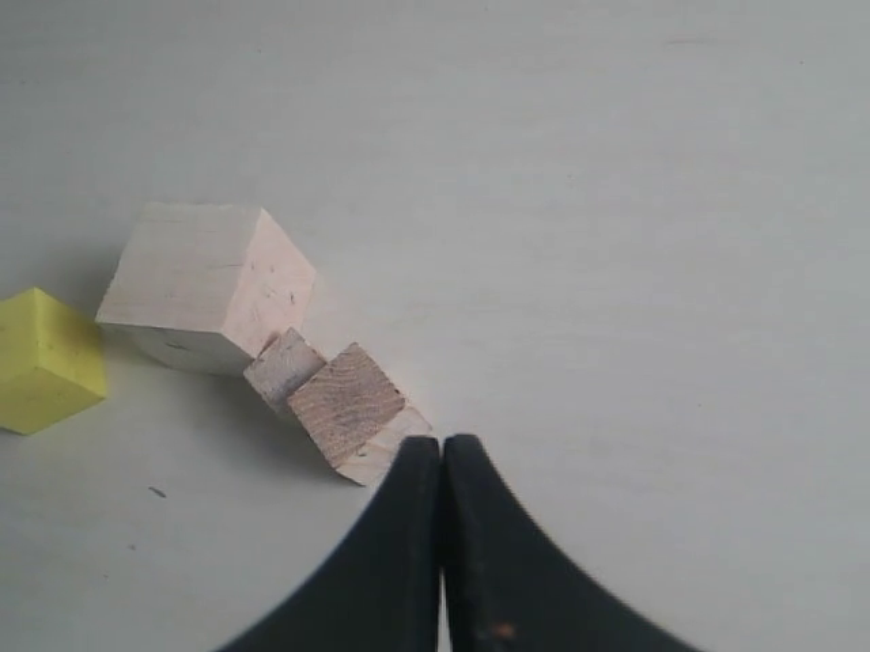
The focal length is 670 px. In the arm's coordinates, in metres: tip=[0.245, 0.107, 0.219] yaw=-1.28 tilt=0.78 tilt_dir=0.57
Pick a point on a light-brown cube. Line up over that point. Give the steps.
Light-brown cube: at (347, 402)
Going straight down, the gripper lands at: (553, 546)
Gap right in the image ≈ -0.096 m
Gap up in the image ≈ 0.066 m
Image right, in the arm's axes = (cos(yaw), sin(yaw)) = (cos(-1.28), sin(-1.28)) = (0.287, -0.958)
Image up, in the arm's axes = (-sin(yaw), cos(yaw)) = (0.958, 0.287)
Move = gap right * image right + gap up * image up = -0.096 * (0.287, -0.958) + 0.066 * (0.958, 0.287) = (0.036, 0.111) m
Goal = tip + move = (0.245, 0.107) + (0.036, 0.111) = (0.281, 0.218) m
Length of the move = sqrt(0.036^2 + 0.111^2) = 0.117 m
Lined up before the move (within 0.02 m)? 0.117 >= 0.02, so no
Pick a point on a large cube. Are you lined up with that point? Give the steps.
Large cube: at (205, 285)
Going straight down, the gripper lands at: (553, 546)
Gap right in the image ≈ -0.172 m
Gap up in the image ≈ 0.128 m
Image right, in the arm's axes = (cos(yaw), sin(yaw)) = (cos(-1.28), sin(-1.28)) = (0.287, -0.958)
Image up, in the arm's axes = (-sin(yaw), cos(yaw)) = (0.958, 0.287)
Move = gap right * image right + gap up * image up = -0.172 * (0.287, -0.958) + 0.128 * (0.958, 0.287) = (0.073, 0.202) m
Goal = tip + move = (0.245, 0.107) + (0.073, 0.202) = (0.318, 0.309) m
Length of the move = sqrt(0.073^2 + 0.202^2) = 0.215 m
Lined up (within 0.02 m)? 0.215 >= 0.02, so no
